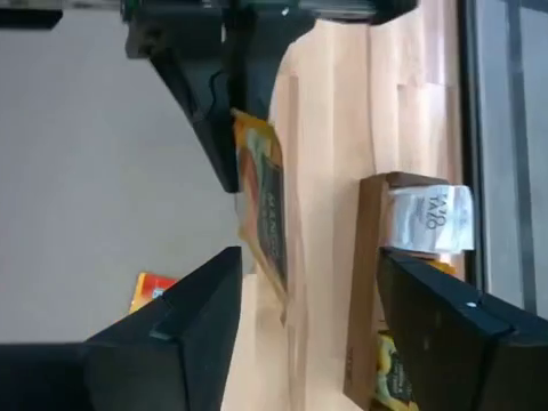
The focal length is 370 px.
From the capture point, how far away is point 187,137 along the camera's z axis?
384 mm

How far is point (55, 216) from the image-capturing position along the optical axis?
34.3 cm

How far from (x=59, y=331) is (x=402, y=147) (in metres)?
0.419

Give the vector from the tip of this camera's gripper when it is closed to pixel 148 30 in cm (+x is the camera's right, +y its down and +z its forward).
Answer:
(-5.8, -8.2, 2.6)

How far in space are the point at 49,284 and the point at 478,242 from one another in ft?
1.578

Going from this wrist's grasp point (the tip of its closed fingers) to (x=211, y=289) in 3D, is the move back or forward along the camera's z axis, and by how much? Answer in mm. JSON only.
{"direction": "back", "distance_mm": 32}

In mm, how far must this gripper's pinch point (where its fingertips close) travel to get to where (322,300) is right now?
319

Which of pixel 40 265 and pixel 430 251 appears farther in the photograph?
pixel 430 251

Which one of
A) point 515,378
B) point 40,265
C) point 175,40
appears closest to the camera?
point 515,378

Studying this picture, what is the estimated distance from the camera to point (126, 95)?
37.0cm

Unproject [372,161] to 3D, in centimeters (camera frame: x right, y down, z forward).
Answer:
(12.0, -5.3, 44.7)

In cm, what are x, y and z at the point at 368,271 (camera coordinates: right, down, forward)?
(10.2, 7.1, 39.9)

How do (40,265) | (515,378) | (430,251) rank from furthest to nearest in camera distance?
(430,251) → (40,265) → (515,378)

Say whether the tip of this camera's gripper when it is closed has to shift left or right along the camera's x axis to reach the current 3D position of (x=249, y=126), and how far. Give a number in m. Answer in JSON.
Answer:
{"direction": "left", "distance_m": 0.023}

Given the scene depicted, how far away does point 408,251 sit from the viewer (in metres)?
0.397

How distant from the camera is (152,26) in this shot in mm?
133

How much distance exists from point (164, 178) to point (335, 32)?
0.269 meters

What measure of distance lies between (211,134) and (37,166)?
0.265 metres

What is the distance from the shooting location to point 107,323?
34.8cm

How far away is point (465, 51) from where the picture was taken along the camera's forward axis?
492 millimetres

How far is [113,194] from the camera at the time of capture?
1.179ft

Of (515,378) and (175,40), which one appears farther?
(175,40)

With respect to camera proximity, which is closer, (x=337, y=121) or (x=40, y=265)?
(x=40, y=265)

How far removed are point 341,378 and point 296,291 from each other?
111mm

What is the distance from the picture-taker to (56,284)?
33.8 cm

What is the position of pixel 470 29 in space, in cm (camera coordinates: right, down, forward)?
(26.8, -24.0, 49.3)

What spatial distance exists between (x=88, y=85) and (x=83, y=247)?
0.513ft
